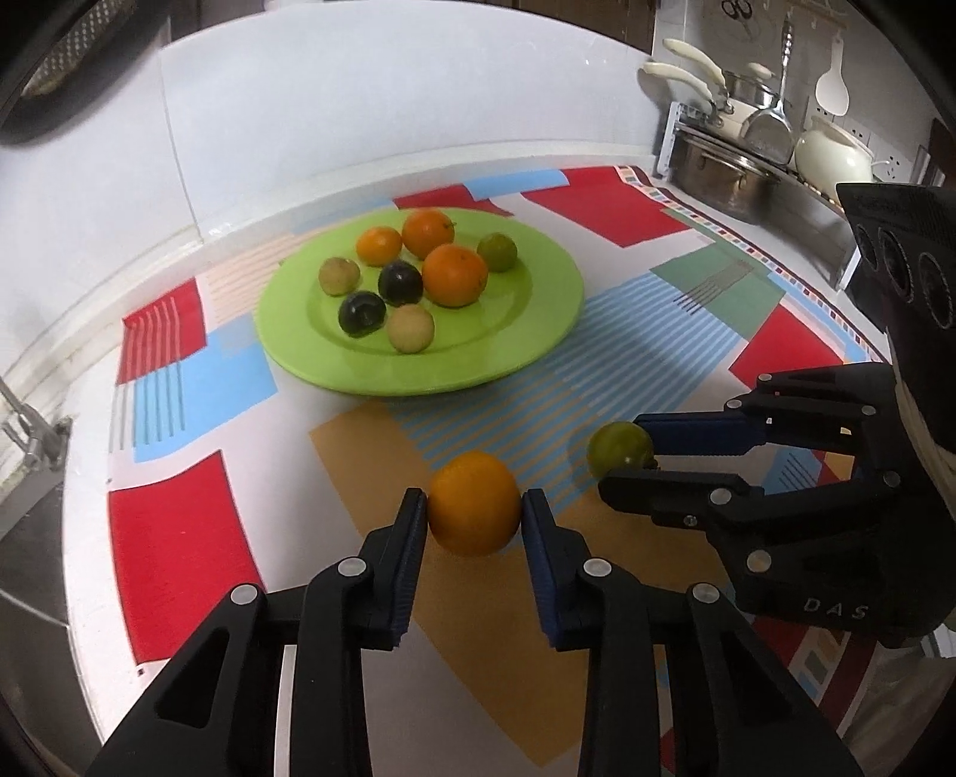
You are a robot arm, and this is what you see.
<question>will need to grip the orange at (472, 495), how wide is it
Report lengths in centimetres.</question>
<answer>approximately 3.0 centimetres</answer>
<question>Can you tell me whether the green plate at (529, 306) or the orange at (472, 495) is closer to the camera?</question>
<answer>the orange</answer>
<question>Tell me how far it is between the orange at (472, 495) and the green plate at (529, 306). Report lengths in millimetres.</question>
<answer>approximately 142 millimetres</answer>
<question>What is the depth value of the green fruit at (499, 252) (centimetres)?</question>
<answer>approximately 24.0 centimetres</answer>
